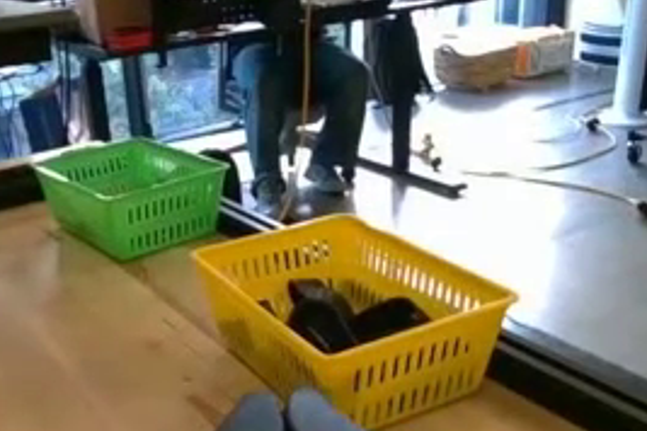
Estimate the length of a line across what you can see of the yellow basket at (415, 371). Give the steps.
True size: about 17.3 cm
Edges: (196, 249), (479, 382)
Size in pixels = sqrt((479 - 196)^2 + (382 - 249)^2) = 313 px
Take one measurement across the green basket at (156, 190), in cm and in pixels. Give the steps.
True size: about 14.5 cm
Edges: (54, 212), (222, 184)
Size in pixels = sqrt((222 - 54)^2 + (212 - 184)^2) = 170 px
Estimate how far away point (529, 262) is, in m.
2.52
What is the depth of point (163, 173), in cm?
70.7
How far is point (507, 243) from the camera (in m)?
2.68
